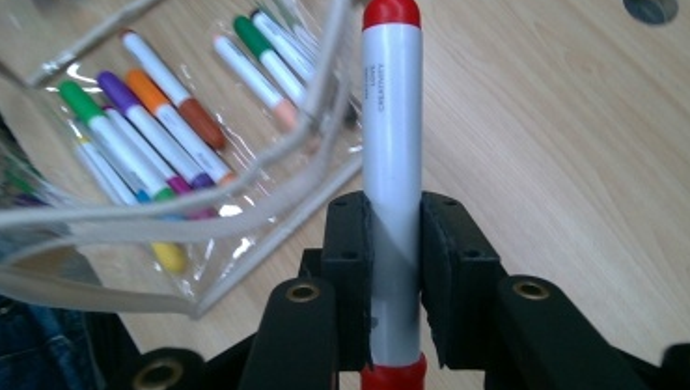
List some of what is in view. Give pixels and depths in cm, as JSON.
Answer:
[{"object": "red marker", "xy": [390, 159], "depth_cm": 10.3}]

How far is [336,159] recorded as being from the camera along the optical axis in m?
0.321

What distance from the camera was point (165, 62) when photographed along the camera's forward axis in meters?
0.348

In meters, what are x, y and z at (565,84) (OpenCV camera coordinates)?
(0.188, -0.094, 0.337)

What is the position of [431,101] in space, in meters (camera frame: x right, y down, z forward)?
(0.072, -0.077, 0.335)

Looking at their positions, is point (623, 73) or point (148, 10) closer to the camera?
point (623, 73)

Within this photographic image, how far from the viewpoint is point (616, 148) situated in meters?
0.320

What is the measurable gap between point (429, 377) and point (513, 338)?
0.239 metres

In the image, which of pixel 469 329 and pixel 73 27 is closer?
pixel 469 329

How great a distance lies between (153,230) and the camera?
0.971 feet

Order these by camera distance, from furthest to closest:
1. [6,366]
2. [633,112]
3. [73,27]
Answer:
[73,27]
[633,112]
[6,366]

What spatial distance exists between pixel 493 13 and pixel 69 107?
1.214ft

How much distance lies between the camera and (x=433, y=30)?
35.4cm

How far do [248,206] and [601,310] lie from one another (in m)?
0.270

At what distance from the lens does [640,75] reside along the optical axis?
1.112 ft

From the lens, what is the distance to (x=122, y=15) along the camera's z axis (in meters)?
0.353

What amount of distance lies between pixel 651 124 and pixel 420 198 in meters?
0.324

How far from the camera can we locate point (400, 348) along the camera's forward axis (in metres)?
0.103
